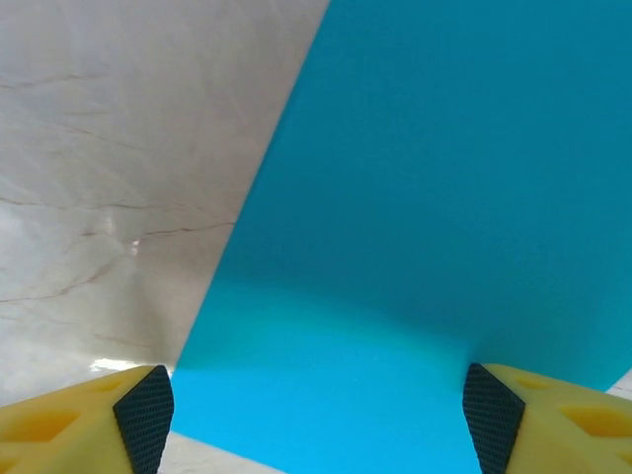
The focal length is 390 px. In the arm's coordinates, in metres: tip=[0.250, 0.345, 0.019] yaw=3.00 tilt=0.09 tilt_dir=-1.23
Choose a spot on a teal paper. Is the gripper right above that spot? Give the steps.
Teal paper: pixel (435, 222)
Going straight down, the gripper lands at: (318, 365)
Error right in the image ≈ 0.026 m
Error up in the image ≈ 0.039 m
Image right, in the arm's axes = (cos(yaw), sin(yaw)) = (cos(3.00), sin(3.00)) = (-0.990, 0.141)
Image up, in the arm's axes = (-sin(yaw), cos(yaw)) = (-0.141, -0.990)
Move = error right × image right + error up × image up = 0.026 × (-0.990, 0.141) + 0.039 × (-0.141, -0.990) = (-0.031, -0.035) m
Target = tip + move = (0.250, 0.345) + (-0.031, -0.035) = (0.219, 0.310) m
Distance to move = √((-0.031)² + (-0.035)²) = 0.047 m
Lined up (within 0.02 m)? 0.047 ≥ 0.02, so no
